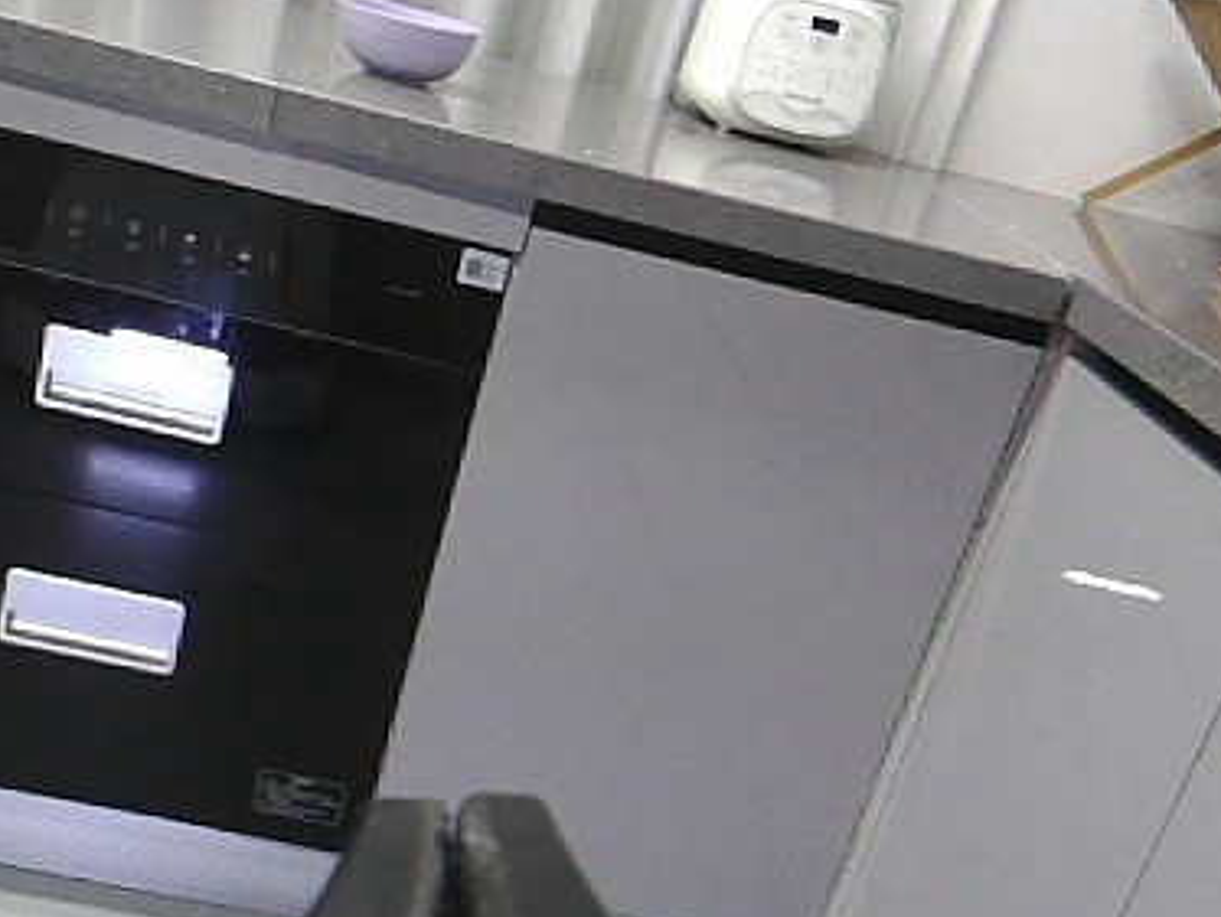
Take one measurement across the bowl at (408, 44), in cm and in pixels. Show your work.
Real span ≈ 11.7 cm
Endpoints: (340, 26), (463, 59)
Span in pixels = √((463 - 340)² + (59 - 26)²) = 127 px
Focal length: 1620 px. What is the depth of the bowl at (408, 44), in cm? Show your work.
Distance from the camera = focal length · real span / span in pixels = 1620 · 11.7 / 127 = 149.2 cm
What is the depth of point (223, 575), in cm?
151.4
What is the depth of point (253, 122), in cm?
133.4
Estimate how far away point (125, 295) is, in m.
1.409
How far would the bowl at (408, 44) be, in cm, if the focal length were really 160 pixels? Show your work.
Distance from the camera = focal length · real span / span in pixels = 160 · 11.7 / 127 = 14.7 cm
